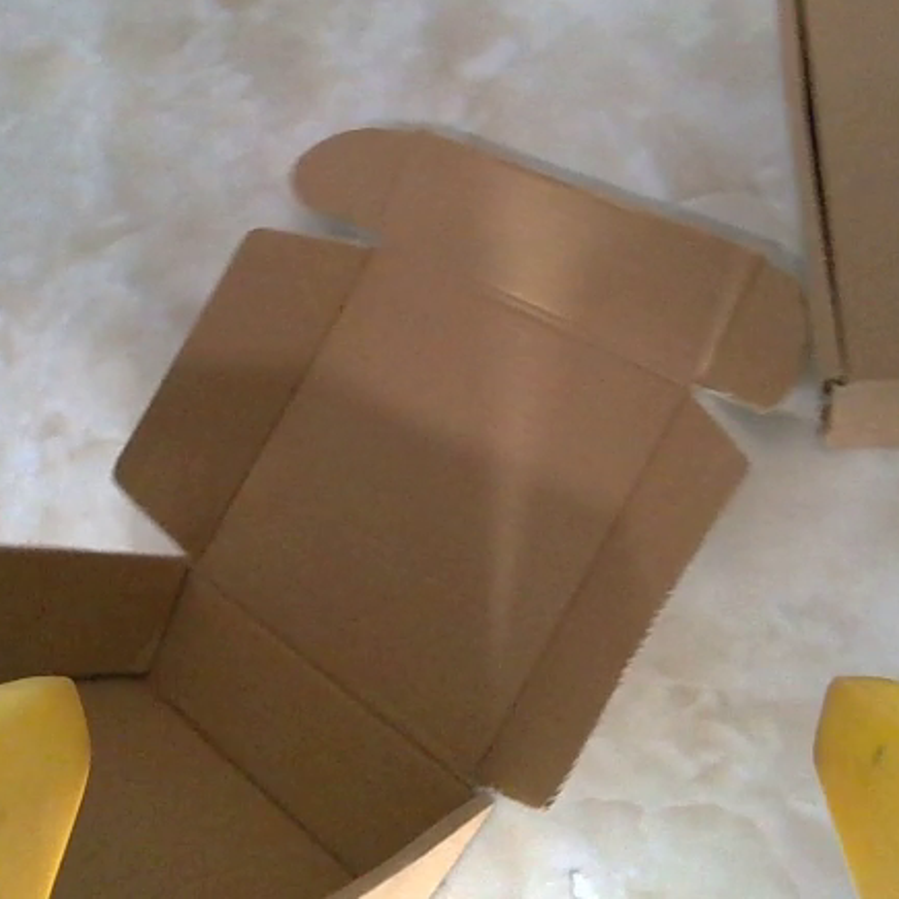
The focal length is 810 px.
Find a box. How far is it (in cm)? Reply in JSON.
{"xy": [436, 471], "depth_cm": 30.2}
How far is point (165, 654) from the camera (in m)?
0.32
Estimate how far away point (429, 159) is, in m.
0.34
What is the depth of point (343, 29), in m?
0.37
